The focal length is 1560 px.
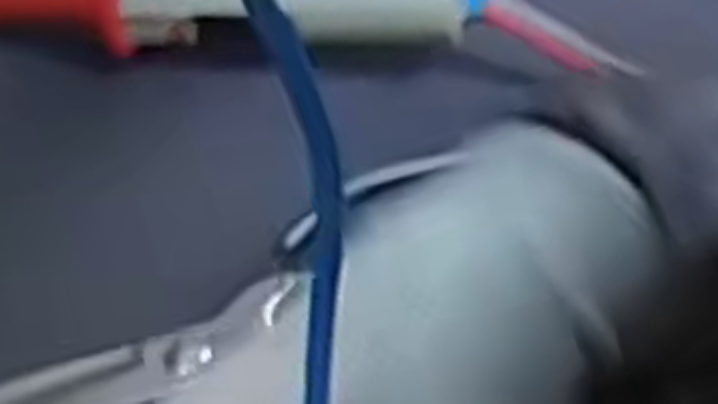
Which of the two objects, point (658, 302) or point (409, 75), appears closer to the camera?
point (658, 302)

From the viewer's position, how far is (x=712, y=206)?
29.4cm

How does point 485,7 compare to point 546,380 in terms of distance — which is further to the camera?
point 485,7

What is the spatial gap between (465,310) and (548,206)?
2.5 centimetres

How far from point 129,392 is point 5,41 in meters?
0.154

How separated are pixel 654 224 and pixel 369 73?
207 mm

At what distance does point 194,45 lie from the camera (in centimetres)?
47.9

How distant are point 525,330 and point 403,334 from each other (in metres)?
0.022

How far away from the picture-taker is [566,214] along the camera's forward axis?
0.945 ft

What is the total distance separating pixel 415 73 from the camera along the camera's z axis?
48.4cm

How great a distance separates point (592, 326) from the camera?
28.6cm

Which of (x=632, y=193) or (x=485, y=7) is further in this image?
(x=485, y=7)

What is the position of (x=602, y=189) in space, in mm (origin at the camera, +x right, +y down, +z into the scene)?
(45, -2, 291)

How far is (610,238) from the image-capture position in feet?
0.942

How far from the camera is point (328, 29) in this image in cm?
47.2

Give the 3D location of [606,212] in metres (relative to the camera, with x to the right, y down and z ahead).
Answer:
(0.045, 0.002, 0.288)

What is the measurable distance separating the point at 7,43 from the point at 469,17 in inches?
5.81

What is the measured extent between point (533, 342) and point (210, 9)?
0.720 ft

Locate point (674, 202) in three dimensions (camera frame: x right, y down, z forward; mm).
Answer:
(58, 0, 293)

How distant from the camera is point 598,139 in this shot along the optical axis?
30.2cm

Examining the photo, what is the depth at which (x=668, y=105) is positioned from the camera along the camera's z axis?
12.24 inches
